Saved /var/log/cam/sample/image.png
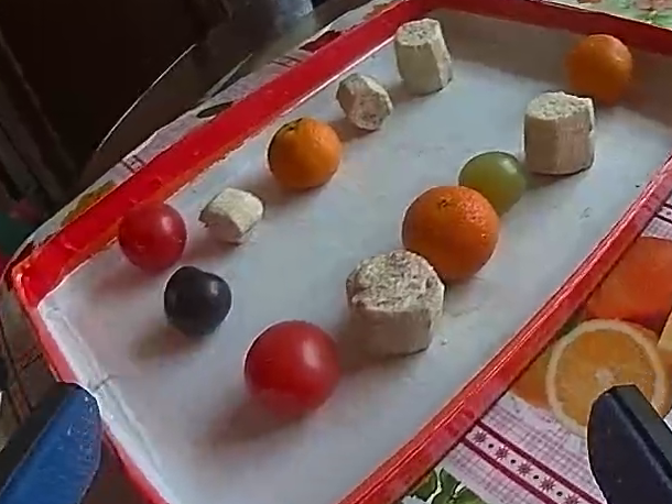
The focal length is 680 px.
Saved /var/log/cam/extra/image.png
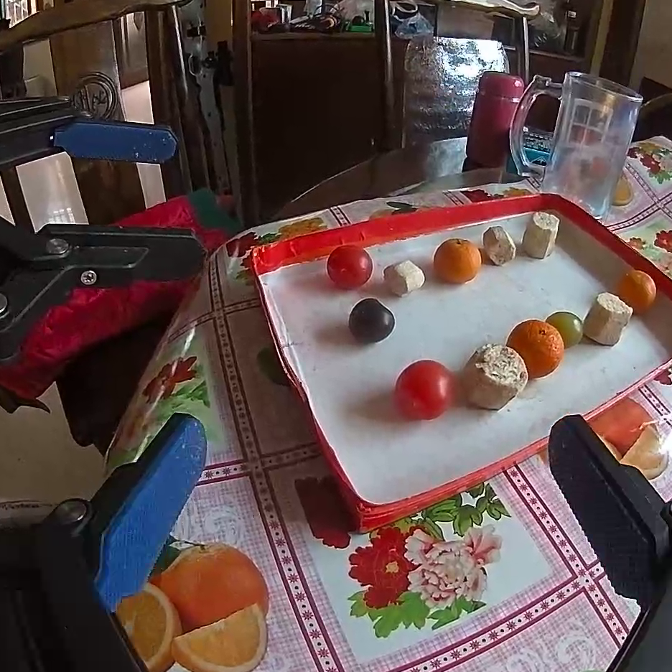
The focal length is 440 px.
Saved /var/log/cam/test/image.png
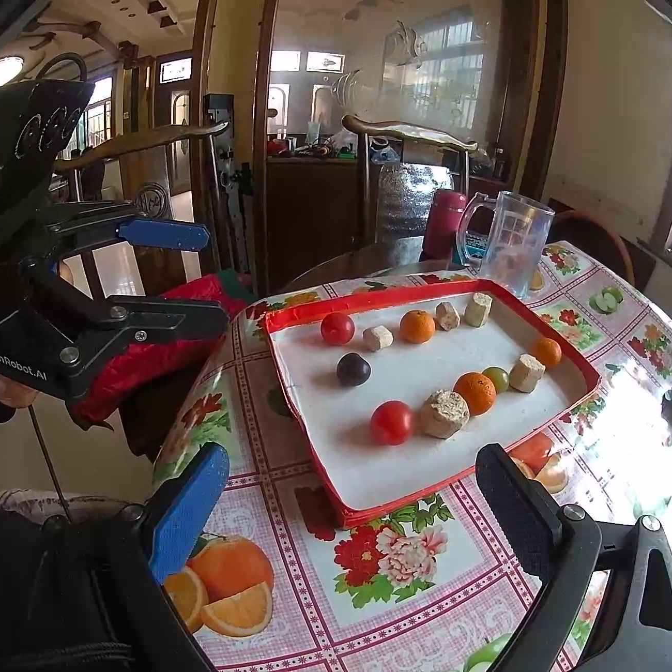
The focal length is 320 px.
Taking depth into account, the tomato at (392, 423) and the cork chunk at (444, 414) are 0.040 m apart.
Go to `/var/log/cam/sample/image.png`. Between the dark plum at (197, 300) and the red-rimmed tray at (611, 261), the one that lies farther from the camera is the dark plum.
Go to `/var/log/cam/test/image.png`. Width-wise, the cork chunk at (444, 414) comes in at 0.040 m.
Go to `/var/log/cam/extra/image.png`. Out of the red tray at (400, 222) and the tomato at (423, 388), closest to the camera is the tomato.
